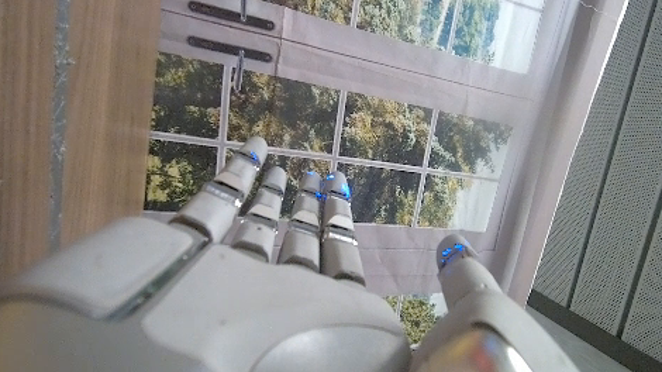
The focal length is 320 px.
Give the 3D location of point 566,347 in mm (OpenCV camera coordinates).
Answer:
(892, 562, 1134)

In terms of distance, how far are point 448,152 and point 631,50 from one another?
1107 mm

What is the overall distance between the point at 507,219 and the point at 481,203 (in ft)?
0.302

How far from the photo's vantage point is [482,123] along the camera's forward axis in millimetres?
650

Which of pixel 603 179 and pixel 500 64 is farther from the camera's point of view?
pixel 603 179

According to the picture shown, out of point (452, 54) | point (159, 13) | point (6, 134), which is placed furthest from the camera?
point (452, 54)

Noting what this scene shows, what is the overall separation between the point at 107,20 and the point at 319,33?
0.308 m

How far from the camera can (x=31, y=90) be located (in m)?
0.219

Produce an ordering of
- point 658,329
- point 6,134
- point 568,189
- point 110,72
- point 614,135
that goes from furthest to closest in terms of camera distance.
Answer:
1. point 568,189
2. point 614,135
3. point 658,329
4. point 110,72
5. point 6,134

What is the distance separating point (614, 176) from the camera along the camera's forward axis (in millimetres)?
1156

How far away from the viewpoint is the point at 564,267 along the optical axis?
1.291 meters

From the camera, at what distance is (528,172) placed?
705 millimetres

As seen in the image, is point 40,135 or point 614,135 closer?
point 40,135

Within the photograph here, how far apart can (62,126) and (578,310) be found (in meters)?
1.636

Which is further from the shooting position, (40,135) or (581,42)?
(581,42)

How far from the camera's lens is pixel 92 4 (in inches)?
11.07

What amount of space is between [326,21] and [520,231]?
61.0cm

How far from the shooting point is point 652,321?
3.280 ft

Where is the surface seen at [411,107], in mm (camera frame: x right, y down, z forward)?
(159, -140, 606)

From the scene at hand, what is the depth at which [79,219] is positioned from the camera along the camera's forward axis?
31.0 cm

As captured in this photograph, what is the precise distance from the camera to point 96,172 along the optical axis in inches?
13.03

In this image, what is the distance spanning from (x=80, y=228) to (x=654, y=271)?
1.528 m

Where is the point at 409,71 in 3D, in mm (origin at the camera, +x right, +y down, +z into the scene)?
(149, -199, 589)
